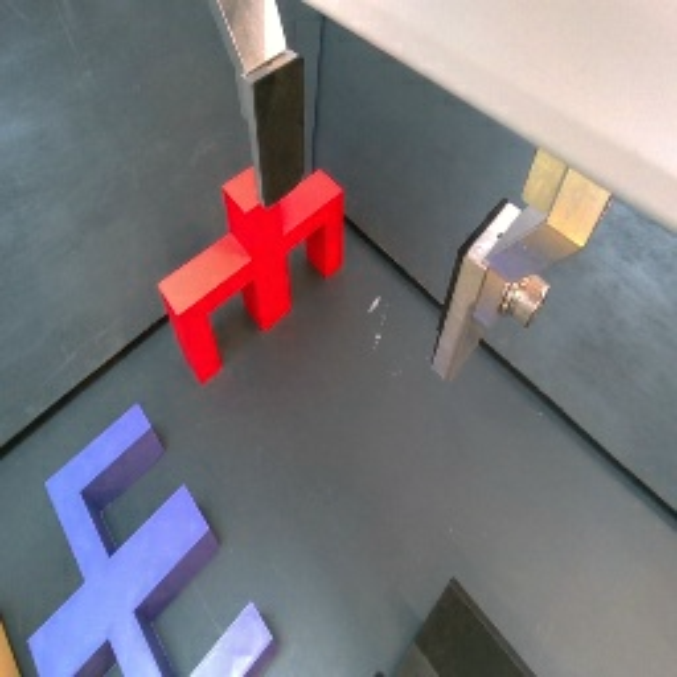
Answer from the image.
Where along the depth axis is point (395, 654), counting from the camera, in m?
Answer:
Estimated at 0.251 meters.
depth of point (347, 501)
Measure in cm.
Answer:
Maybe 29.5 centimeters.
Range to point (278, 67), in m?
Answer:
Maybe 0.146 meters.
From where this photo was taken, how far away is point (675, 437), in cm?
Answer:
28.4 centimeters.
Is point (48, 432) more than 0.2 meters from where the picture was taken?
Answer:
Yes.
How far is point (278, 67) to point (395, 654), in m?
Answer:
Best guess: 0.248 meters.
